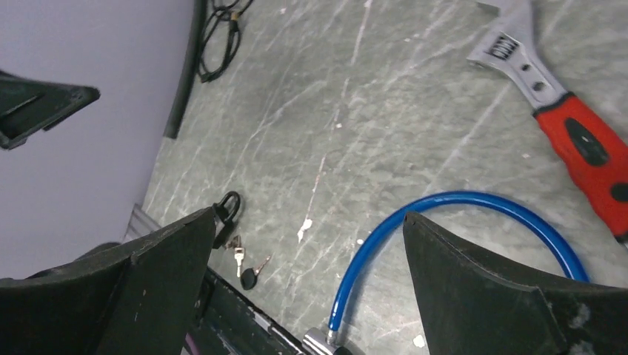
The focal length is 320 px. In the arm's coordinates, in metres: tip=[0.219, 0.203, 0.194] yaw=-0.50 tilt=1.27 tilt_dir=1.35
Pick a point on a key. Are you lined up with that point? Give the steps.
Key: pixel (249, 275)
Going straight down, the gripper lands at: (453, 241)
Offset right in the image ~ -0.274 m
Offset up in the image ~ -0.030 m
Image right, in the arm's axes = (cos(yaw), sin(yaw)) = (cos(-0.50), sin(-0.50)) = (0.878, -0.479)
Image up, in the arm's axes = (-sin(yaw), cos(yaw)) = (0.479, 0.878)
Move = offset right * image right + offset up * image up = -0.274 * (0.878, -0.479) + (-0.030) * (0.479, 0.878) = (-0.255, 0.105) m
Goal = tip + move = (0.219, 0.203) + (-0.255, 0.105) = (-0.036, 0.308) m
Distance to move = sqrt((-0.255)**2 + 0.105**2) = 0.276 m
Lined up (within 0.02 m)? 0.276 >= 0.02, so no
